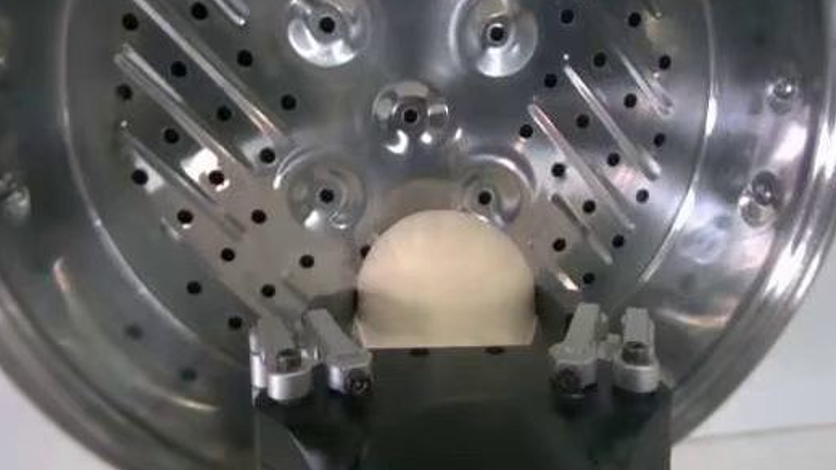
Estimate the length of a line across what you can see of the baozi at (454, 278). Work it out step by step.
Actual span ≈ 7.9 cm
Endpoints: (356, 280), (533, 277)
Apparent span = √((533 - 356)² + (280 - 277)²) = 177 px
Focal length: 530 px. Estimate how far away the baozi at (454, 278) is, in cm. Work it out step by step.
Distance = focal length × actual span / apparent span = 530 × 7.9 / 177 = 23.7 cm
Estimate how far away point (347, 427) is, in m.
0.135
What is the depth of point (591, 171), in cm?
24.9
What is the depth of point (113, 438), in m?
0.165
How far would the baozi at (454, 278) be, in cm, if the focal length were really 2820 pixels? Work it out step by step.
Distance = focal length × actual span / apparent span = 2820 × 7.9 / 177 = 125.9 cm
